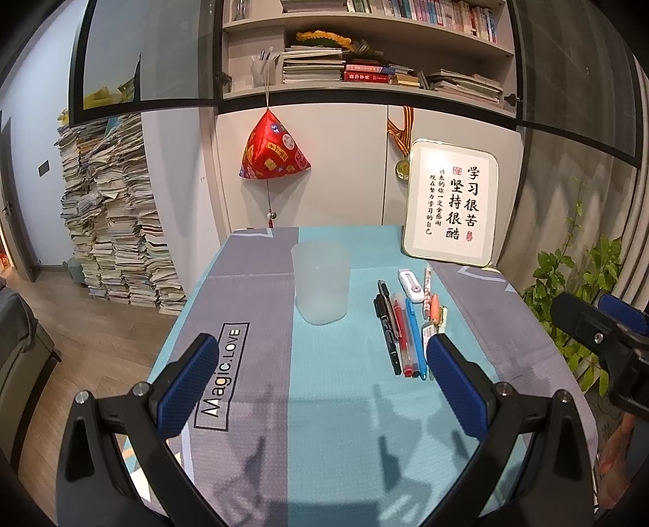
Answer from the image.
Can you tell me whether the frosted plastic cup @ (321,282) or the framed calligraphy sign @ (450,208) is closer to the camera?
frosted plastic cup
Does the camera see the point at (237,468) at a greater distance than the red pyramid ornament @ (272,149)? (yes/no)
No.
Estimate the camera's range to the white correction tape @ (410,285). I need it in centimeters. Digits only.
37.7
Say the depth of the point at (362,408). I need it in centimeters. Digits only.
22.6
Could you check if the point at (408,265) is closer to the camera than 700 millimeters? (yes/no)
Yes.
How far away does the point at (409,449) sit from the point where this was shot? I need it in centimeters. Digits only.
18.1
